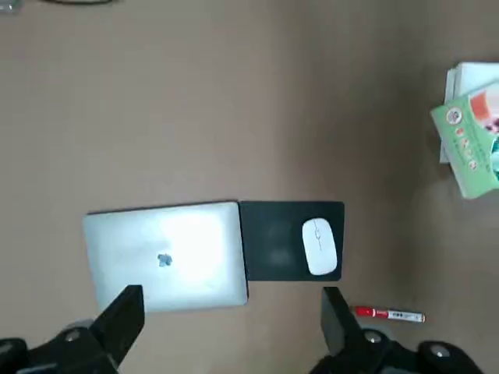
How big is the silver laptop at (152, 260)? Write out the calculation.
Real size ≈ 30.7 cm
Edges: (90, 266), (242, 252)
Size in the image = √((242 - 90)² + (266 - 252)²) = 153 px
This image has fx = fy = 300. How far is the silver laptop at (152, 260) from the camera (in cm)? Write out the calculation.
Depth = focal length · real size / size in the image = 300 · 30.7 / 153 = 60.2 cm
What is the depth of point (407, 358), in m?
0.093
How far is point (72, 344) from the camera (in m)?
0.092
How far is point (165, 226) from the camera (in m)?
0.587
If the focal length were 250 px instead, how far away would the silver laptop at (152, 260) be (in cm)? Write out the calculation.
Depth = focal length · real size / size in the image = 250 · 30.7 / 153 = 50.2 cm
